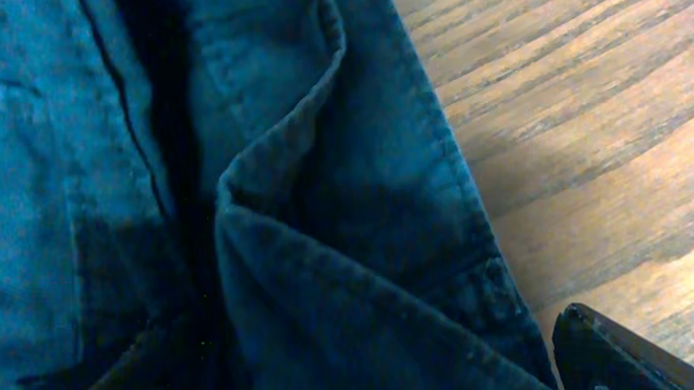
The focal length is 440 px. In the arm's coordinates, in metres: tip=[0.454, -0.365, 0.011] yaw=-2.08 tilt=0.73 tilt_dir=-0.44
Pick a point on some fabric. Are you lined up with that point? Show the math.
Fabric: pixel (202, 159)
Going straight down, the gripper lands at: (377, 325)
Offset right in the image ≈ -0.045 m
Offset up in the image ≈ 0.040 m
Image right, in the arm's axes = (cos(yaw), sin(yaw)) = (cos(-2.08), sin(-2.08)) = (-0.487, -0.873)
Image up, in the arm's axes = (-sin(yaw), cos(yaw)) = (0.873, -0.487)
Move = offset right × image right + offset up × image up = -0.045 × (-0.487, -0.873) + 0.040 × (0.873, -0.487) = (0.057, 0.020) m
Target = tip + move = (0.454, -0.365) + (0.057, 0.020) = (0.511, -0.345) m
Distance to move = √(0.057² + 0.020²) = 0.060 m
Lined up (within 0.02 m)? 0.060 ≥ 0.02, so no
